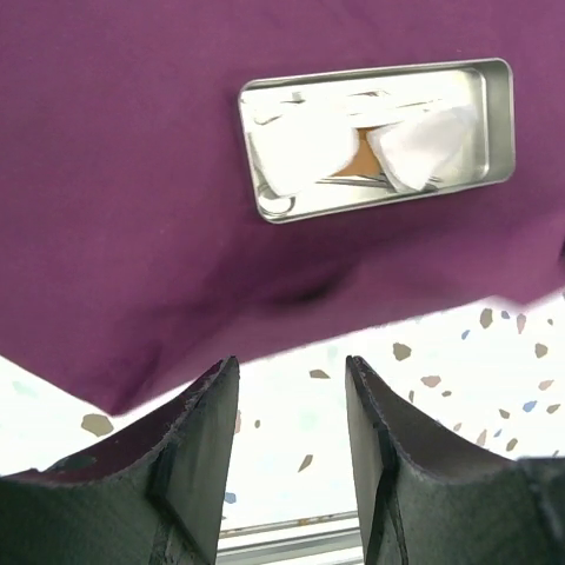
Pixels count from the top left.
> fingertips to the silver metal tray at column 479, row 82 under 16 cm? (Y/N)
N.
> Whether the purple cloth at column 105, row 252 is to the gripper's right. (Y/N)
N.
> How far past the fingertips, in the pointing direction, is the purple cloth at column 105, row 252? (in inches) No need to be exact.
Looks like 5 in.
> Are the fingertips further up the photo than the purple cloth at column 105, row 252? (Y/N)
N.
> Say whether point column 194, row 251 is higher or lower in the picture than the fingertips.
Point column 194, row 251 is higher in the picture.
